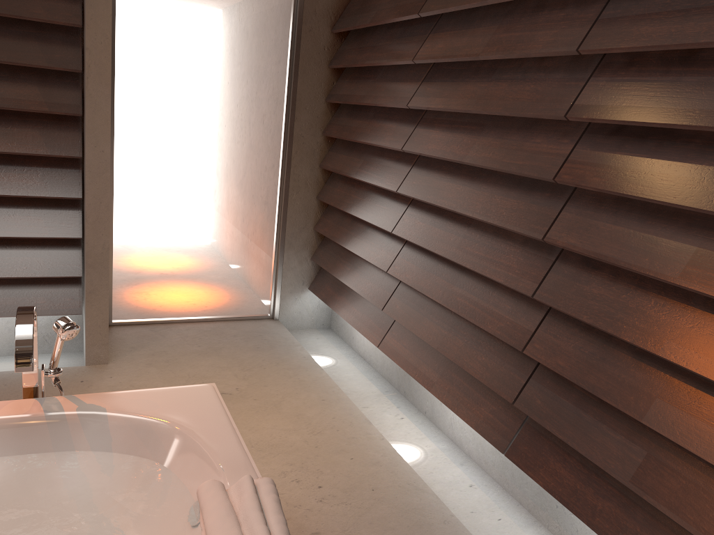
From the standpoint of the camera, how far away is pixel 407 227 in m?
2.76

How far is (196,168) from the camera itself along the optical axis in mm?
3406

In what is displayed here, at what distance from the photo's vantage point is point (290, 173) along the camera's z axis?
11.8 ft

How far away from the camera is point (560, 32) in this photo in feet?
6.29

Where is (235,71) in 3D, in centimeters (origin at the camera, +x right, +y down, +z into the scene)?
(-66, -107, 336)

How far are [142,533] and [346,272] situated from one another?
2.22 metres

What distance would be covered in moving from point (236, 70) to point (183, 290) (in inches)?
49.8

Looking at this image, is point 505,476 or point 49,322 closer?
point 505,476

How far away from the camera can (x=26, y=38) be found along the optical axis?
2.67 m

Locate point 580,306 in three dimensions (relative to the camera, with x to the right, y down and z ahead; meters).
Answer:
(0.66, 0.12, 1.82)

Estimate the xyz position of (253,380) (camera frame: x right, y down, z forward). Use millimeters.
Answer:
(-494, 538, 2952)

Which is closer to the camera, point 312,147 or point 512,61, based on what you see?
point 512,61

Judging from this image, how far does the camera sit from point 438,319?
2592 mm

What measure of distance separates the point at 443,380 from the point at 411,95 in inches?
48.9

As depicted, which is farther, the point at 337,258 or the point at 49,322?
the point at 337,258

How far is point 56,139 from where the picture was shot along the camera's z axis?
2795 millimetres

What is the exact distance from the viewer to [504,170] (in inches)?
83.3

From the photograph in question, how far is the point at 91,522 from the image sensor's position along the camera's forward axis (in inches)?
49.7

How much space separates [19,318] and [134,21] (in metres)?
2.19

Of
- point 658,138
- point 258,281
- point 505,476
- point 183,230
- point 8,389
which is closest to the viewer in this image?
point 658,138

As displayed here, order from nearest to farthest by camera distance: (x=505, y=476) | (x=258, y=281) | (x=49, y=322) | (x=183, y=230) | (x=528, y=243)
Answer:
(x=528, y=243) → (x=505, y=476) → (x=49, y=322) → (x=183, y=230) → (x=258, y=281)

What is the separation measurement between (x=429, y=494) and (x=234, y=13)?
2.58m

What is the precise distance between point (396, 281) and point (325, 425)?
770mm
